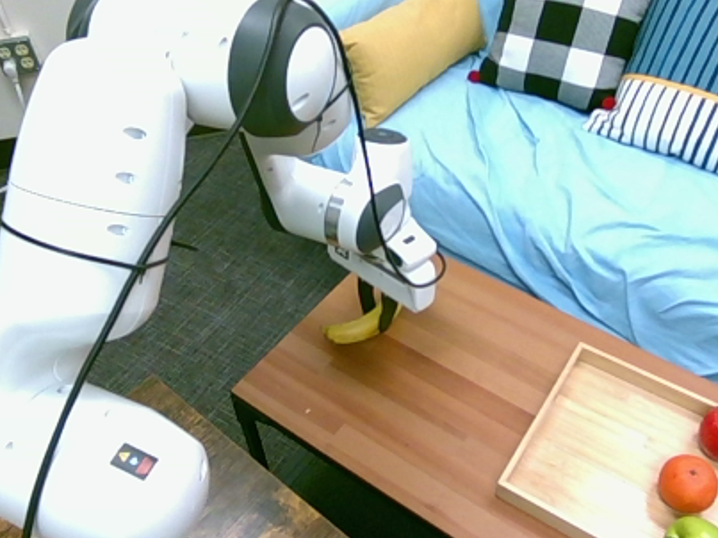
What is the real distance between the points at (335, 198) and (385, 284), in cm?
21.7
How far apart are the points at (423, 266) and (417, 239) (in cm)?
4.0
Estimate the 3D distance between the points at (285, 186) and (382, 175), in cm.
12.8
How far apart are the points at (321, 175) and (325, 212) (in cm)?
5.8
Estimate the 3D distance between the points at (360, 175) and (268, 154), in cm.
15.8
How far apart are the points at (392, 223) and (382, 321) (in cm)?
26.9
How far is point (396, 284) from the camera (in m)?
1.074
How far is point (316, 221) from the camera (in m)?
0.927
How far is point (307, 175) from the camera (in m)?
0.940
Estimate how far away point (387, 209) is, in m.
0.913
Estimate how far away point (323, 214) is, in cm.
92.1
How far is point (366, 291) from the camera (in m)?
1.153
